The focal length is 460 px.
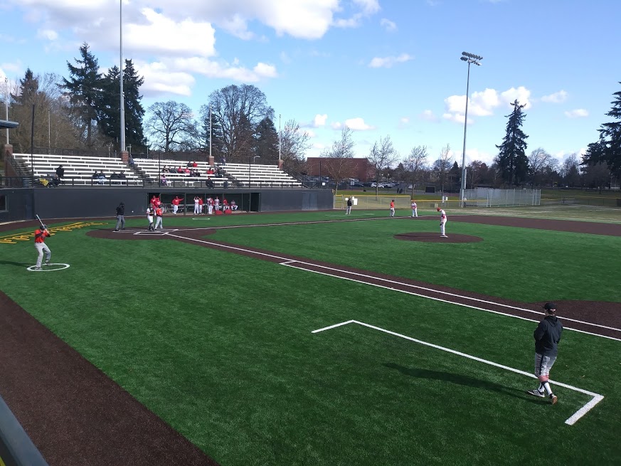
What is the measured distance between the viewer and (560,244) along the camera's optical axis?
89.0 ft

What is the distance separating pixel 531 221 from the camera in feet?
143

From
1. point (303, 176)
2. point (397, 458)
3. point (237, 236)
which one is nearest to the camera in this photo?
point (397, 458)

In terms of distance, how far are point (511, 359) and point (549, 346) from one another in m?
1.94

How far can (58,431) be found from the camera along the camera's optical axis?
21.7ft

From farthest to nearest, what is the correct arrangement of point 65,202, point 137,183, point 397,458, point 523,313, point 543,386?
point 137,183 → point 65,202 → point 523,313 → point 543,386 → point 397,458

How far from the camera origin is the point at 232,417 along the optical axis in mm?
6996

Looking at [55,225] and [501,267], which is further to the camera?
[55,225]

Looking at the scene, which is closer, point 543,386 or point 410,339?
point 543,386

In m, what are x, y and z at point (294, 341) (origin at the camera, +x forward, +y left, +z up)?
(10.23, 0.35, -2.40)

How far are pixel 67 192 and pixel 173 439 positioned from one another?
34336 mm

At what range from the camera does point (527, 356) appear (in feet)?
31.6

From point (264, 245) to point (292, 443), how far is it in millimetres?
17892

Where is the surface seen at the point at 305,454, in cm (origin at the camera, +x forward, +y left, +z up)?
(607, 7, -292)

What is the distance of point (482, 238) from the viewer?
28.9 meters

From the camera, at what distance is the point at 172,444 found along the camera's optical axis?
629 cm

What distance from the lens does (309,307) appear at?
505 inches

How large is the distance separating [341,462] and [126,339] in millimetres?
6159

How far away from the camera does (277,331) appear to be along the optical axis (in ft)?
35.3

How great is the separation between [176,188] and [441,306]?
3347 centimetres

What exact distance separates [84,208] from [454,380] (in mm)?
35219

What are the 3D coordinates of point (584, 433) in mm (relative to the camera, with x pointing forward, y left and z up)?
(6727, -3999, -2929)
